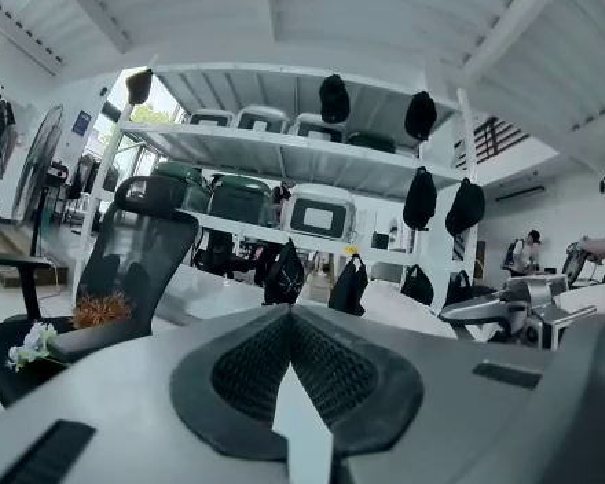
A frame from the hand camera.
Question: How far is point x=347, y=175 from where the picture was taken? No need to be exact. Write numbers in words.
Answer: Forty-seven inches.

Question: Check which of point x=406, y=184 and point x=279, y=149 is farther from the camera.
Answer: Point x=406, y=184.

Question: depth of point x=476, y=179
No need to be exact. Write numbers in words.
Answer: Thirty-three inches.

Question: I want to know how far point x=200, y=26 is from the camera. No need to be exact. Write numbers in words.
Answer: Forty-nine inches.

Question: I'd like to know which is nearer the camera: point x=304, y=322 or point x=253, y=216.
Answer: Point x=304, y=322.

